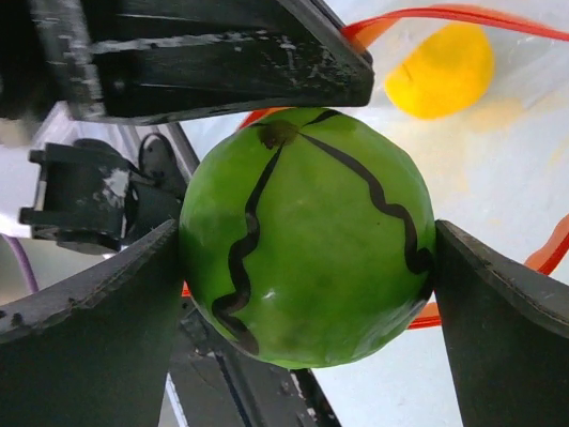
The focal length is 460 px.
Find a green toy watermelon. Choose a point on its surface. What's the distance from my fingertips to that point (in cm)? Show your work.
Where the fingertips would meet: pixel (310, 229), depth ≈ 14.9 cm
Green toy watermelon: pixel (309, 239), depth ≈ 11.1 cm
Forward = object depth − fingertip depth = 11.1 − 14.9 = -3.8 cm
Right of the fingertips ≈ 0.0 cm
Down from the fingertips ≈ -0.2 cm
Total distance = √(forward² + right² + down²) = √((-3.8)² + 0.0² + (-0.2)²) = 3.8 cm
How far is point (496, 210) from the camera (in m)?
0.32
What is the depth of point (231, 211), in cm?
11.6
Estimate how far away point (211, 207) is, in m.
0.12
